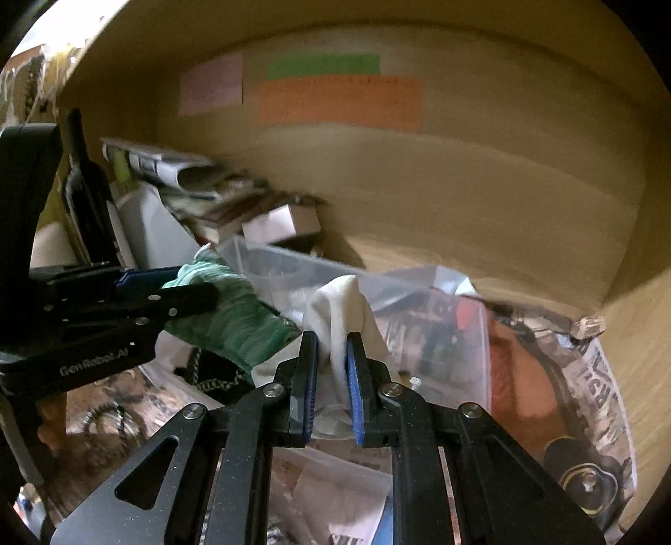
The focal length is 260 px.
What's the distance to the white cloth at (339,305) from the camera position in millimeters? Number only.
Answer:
116
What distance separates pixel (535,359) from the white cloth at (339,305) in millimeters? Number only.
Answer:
270
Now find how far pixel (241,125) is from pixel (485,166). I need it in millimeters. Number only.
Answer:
316
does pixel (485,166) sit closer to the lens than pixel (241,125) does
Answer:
yes
